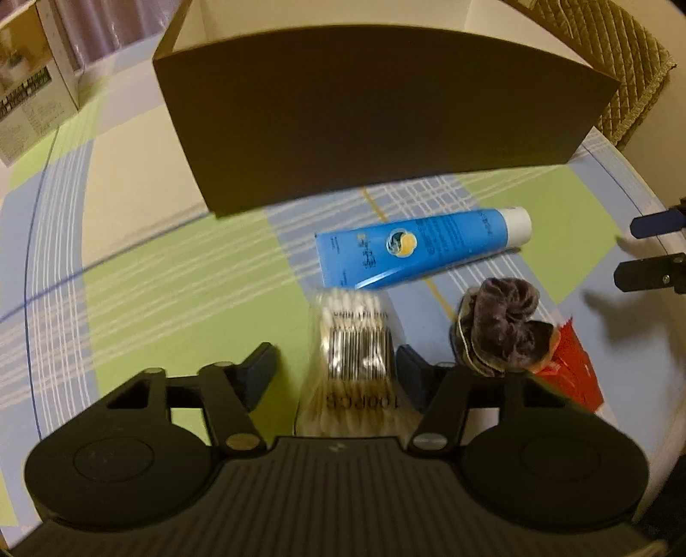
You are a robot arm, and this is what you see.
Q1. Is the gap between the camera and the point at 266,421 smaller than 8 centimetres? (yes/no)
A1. No

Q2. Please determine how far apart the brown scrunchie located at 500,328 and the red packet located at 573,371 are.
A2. 5.9 centimetres

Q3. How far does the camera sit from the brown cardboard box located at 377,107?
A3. 15.8 centimetres

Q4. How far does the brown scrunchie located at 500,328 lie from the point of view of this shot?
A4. 14.0 centimetres

